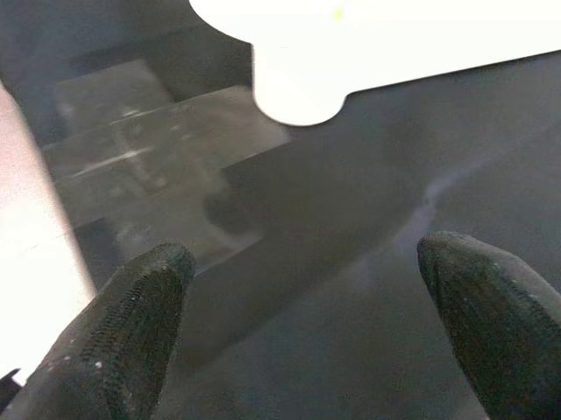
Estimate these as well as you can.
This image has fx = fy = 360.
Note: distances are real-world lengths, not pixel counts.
Q1. Please give distance of the spot at column 319, row 206 from the spot at column 484, row 190.
A1. 10.3 centimeters.

Q2. Order the spot at column 484, row 190 and the spot at column 440, row 117 by distance to the camera: which is closest?
A2. The spot at column 484, row 190.

Q3. depth from camera for the spot at column 330, row 150
A3. 22.6 centimeters.

Q4. Give me the depth of the spot at column 400, row 208.
A4. 20.4 centimeters.

Q5. Judging by depth only, is the spot at column 160, row 227 nearer to the viewer than the spot at column 235, row 388? True or false?
A5. False.

Q6. Distance of the spot at column 319, row 206 from the lens?
A6. 20.2 centimeters.

